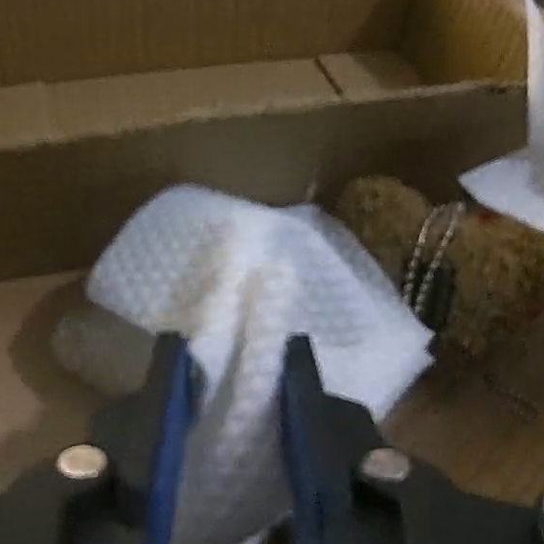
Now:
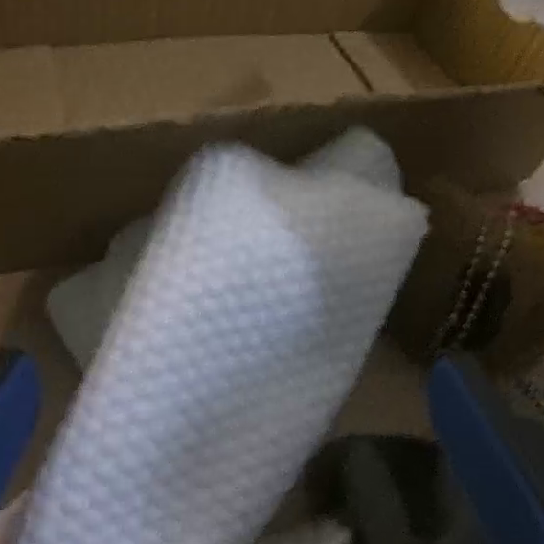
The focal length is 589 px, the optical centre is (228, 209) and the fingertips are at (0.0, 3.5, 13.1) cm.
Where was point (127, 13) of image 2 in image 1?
[115, 48]
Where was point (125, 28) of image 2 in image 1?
[115, 61]
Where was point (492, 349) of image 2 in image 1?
[444, 342]
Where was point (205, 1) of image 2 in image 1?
[188, 32]
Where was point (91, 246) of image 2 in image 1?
[78, 257]
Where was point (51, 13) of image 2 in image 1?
[43, 52]
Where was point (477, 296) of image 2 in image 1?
[421, 287]
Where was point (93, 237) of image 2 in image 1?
[79, 247]
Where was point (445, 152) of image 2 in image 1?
[423, 156]
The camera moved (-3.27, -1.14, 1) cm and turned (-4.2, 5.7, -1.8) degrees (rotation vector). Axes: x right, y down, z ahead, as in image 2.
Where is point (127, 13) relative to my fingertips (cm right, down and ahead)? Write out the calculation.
In image 1: (115, 48)
Lens distortion: large, but it has little effect on this depth
With the camera's turn undone = (115, 48) rotated by (4.2, -5.7, 1.8) degrees = (55, -9)
Disparity in x = 55 - 127 = -72 px
Pixels from centre = 55 - 228 = -173 px
Depth = (focal length * move right - pixels from centre * move ahead) / disparity = (589 * (-3.27) - (-173) * 1) / (-72) = (-1926.03 - (-173)) / (-72) = -1753.03 / (-72) = 24.3 cm
Right of the camera ≈ -4.4 cm
Down from the camera ≈ -8.5 cm
Offset = (right, down, depth) - fingertips = (-4.4, -8.5, 24.3) - (0.0, 3.5, 13.1) = (-4.4, -12.0, 11.2) cm
Between the fingers? no
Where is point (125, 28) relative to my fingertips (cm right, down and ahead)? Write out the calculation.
In image 1: (115, 61)
Lens distortion: small
With the camera's turn undone = (115, 61) rotated by (4.2, -5.7, 1.8) degrees = (55, 5)
Disparity in x = 55 - 125 = -70 px
Pixels from centre = 55 - 228 = -173 px
Depth = (focal length * move right - pixels from centre * move ahead) / disparity = (589 * (-3.27) - (-173) * 1) / (-70) = (-1926.03 - (-173)) / (-70) = -1753.03 / (-70) = 25.0 cm
Right of the camera ≈ -4.6 cm
Down from the camera ≈ -8.1 cm
Offset = (right, down, depth) - fingertips = (-4.6, -8.1, 25.0) - (0.0, 3.5, 13.1) = (-4.6, -11.6, 11.9) cm
Between the fingers? no
